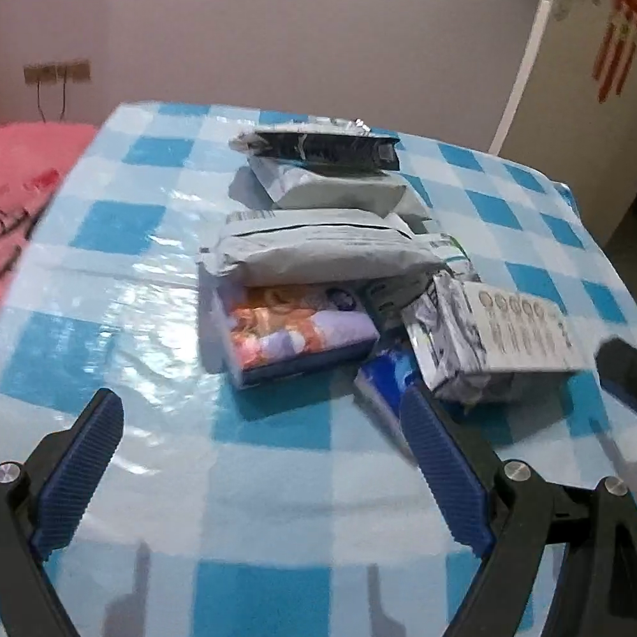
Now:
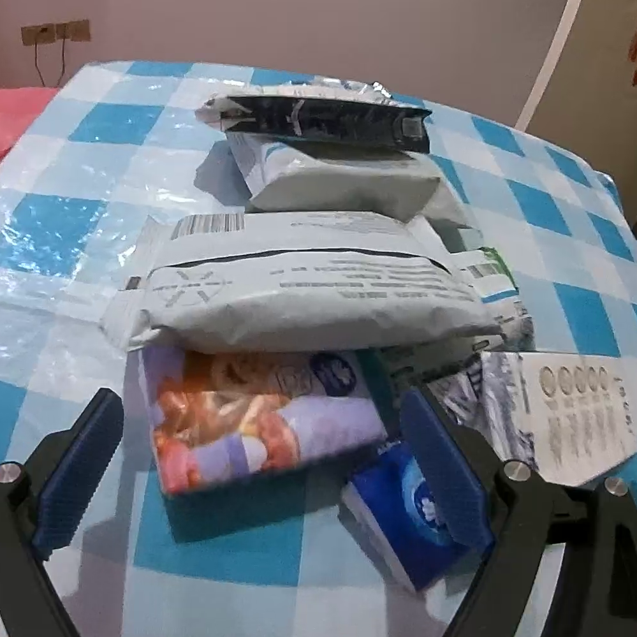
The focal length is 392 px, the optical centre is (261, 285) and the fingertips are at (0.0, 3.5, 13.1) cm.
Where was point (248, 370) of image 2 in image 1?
[287, 295]
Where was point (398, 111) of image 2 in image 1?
[375, 141]
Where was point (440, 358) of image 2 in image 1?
[411, 294]
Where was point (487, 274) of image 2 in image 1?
[442, 245]
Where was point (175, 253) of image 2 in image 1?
[234, 229]
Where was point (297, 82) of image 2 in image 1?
[297, 121]
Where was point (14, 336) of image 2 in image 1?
[103, 293]
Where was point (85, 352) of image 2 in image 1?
[162, 300]
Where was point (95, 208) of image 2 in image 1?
[152, 210]
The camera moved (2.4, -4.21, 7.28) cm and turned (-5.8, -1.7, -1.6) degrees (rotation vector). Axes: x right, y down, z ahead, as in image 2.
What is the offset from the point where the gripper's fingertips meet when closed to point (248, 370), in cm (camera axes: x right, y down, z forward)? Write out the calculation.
Same point in image 1: (287, 295)
Lens distortion: small
With the camera's turn undone = (287, 295) rotated by (5.8, 1.7, 1.6) degrees = (299, 256)
Parallax in y = 256 − 370 = -114 px
Pixels from centre = 256 − 285 = -29 px
Depth = (focal length × move down − pixels from centre × move ahead) / parallax = (392 × (-4.21) − (-29) × 7.28) / (-114) = (-1650.32 − (-211.12)) / (-114) = -1439.2 / (-114) = 12.6 cm
Right of the camera = (x − centre x) × depth / focal length = (248 − 261) × 12.6 / 392 = -0.4 cm
Down from the camera = (y − centre y) × depth / focal length = (370 − 285) × 12.6 / 392 = 2.7 cm
Offset = (right, down, depth) − fingertips = (-0.4, 2.7, 12.6) − (0.0, 3.5, 13.1) = (-0.4, -0.8, -0.5) cm
If I closed now, would that point be between the fingertips? yes
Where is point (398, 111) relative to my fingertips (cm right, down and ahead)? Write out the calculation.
Same point in image 1: (375, 141)
Lens distortion: too large to triangulate
Depth by eye ≈ 21.1 cm
Right of the camera ≈ 8.4 cm
Down from the camera ≈ -10.5 cm
Offset = (right, down, depth) − fingertips = (8.4, -10.5, 21.1) − (0.0, 3.5, 13.1) = (8.4, -14.0, 8.0) cm
If I closed now, would that point be between the fingertips? no
